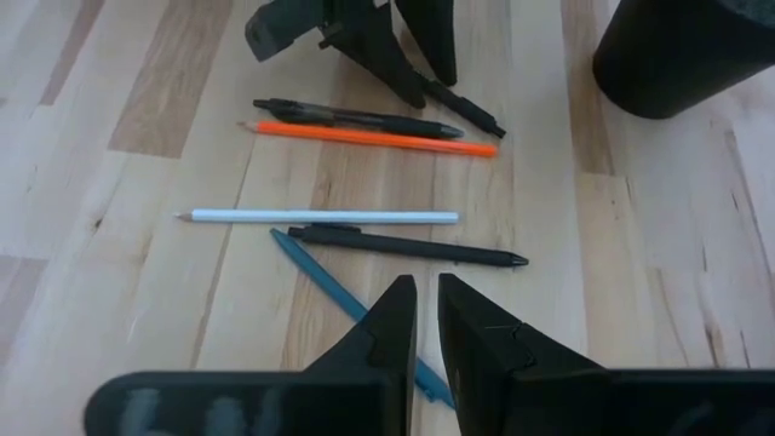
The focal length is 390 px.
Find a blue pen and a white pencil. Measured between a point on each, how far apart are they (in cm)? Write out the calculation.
Blue pen: at (345, 303), depth ≈ 22.3 cm
White pencil: at (321, 217), depth ≈ 24.1 cm
Offset across the image ≈ 5.2 cm
Depth offset = 24.1 - 22.3 = 1.8 cm
Straight-line distance = √(offset across the image² + depth offset²) = √(5.2² + 1.8²) = 5.5 cm
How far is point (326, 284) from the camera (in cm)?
22.5
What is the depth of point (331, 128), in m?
0.265
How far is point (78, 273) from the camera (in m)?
0.220
